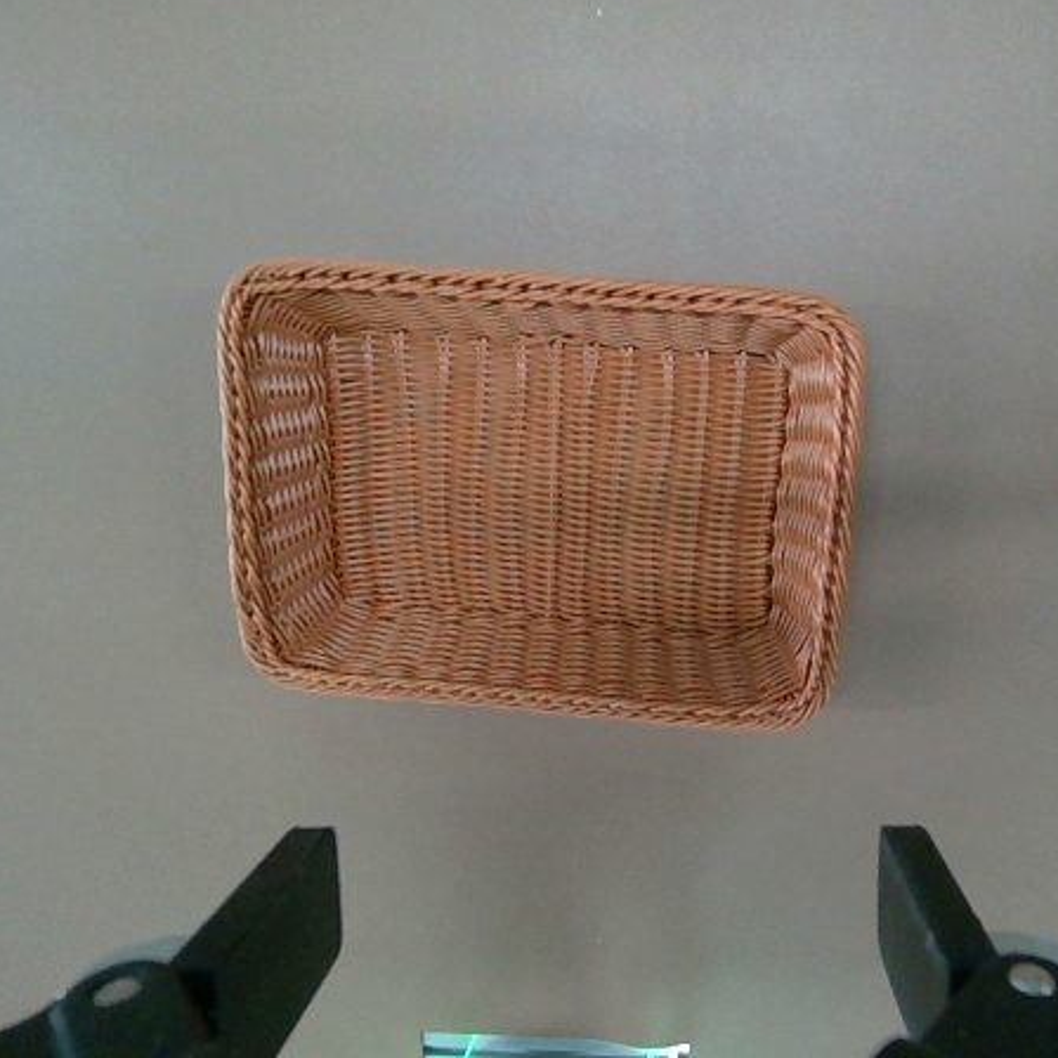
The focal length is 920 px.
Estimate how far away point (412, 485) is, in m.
0.557
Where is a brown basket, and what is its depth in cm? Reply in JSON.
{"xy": [544, 289], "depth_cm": 45.0}
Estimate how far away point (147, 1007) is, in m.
0.100
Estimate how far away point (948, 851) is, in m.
0.603
